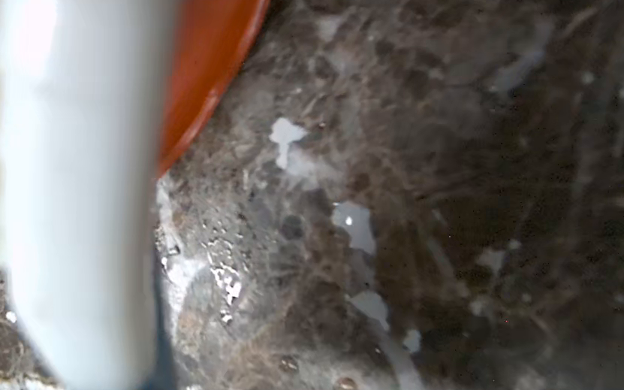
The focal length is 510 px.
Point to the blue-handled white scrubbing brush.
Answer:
(83, 65)

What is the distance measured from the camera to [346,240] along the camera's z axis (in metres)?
0.131

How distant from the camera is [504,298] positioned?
128 millimetres

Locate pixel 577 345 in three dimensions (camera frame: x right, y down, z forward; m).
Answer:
(0.050, 0.028, 0.128)

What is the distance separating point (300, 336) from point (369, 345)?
0.64 inches

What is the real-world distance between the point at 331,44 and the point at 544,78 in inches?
1.59

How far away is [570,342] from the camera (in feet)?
0.419

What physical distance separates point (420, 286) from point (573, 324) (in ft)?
0.092

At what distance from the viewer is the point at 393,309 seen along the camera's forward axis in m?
0.132

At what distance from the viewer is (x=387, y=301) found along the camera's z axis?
0.132 meters

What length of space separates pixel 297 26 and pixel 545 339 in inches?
3.20

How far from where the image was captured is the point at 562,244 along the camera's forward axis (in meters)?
0.124

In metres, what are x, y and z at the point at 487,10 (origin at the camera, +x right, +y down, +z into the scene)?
(0.032, -0.034, 0.117)

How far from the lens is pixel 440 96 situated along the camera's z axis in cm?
12.1

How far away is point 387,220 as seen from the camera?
0.128 m
